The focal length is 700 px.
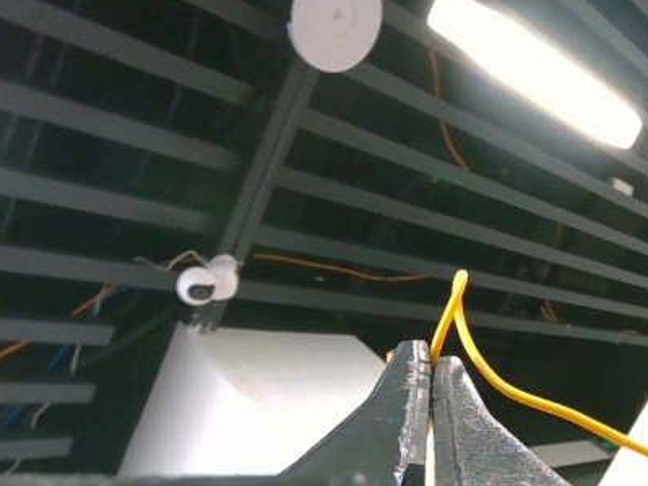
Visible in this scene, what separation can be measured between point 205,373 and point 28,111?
0.608 m

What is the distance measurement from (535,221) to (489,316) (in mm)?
364

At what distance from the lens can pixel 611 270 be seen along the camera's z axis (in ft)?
9.079

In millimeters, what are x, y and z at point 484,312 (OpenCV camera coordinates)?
(569, 246, 2416)

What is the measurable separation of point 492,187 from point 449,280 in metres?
0.318

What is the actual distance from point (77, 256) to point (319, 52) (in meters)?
0.614

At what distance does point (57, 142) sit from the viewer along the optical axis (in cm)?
139.7

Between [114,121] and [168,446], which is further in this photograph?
[168,446]

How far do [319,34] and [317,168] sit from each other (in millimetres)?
396

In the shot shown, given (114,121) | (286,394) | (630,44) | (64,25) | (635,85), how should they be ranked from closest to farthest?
(64,25), (114,121), (286,394), (630,44), (635,85)

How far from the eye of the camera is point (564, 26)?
2.018 m

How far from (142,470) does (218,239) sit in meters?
0.565

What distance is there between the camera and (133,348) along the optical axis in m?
1.622

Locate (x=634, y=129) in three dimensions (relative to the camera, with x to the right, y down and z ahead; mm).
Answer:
(1108, -410, 2389)

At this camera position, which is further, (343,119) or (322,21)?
(343,119)

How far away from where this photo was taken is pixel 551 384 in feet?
9.687

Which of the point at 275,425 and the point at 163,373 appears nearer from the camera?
the point at 275,425

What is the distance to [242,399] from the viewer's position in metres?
1.430

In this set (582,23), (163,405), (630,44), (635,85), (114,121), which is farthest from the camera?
(635,85)

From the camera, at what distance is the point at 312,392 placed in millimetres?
1564

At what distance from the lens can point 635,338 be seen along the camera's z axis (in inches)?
125.65

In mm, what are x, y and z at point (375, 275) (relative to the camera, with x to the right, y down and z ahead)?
(158, 96, 2065)

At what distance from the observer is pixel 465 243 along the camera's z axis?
220.8cm
